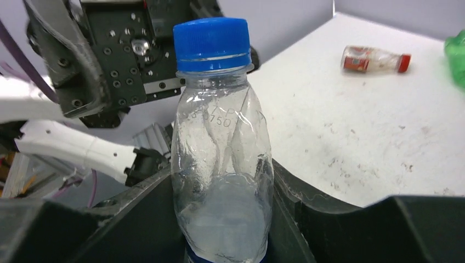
**Moving the red cap at column 406, row 57 toward the blue bottle cap at column 212, row 41: is that a move to the left or to the right in this view?**
left

**Is the blue bottle cap at column 212, row 41 narrow enough to be grasped by fingers that can open only to 34 mm?**
yes

**If the robot picked up the blue bottle cap at column 212, row 41 and set it down at the red cap at column 406, row 57, would the object move farther from the camera or closer to the camera?**
farther

